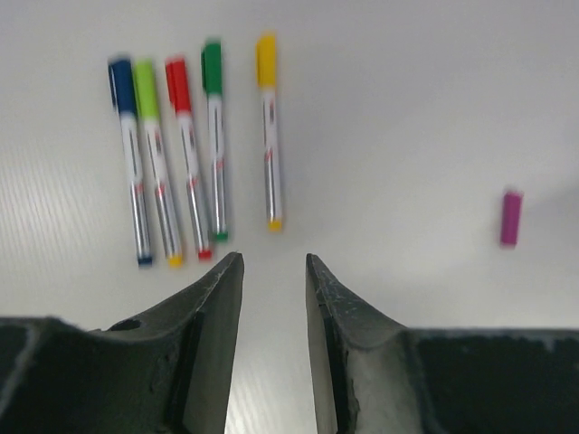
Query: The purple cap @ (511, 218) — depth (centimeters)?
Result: Around 27.0 cm.
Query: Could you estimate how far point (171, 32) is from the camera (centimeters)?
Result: Approximately 24.9 cm.
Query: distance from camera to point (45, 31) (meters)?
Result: Looks like 0.237 m.
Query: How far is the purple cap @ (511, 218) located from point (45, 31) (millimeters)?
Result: It comes to 360 mm.
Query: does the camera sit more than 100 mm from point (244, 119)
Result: yes
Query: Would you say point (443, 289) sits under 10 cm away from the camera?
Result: no
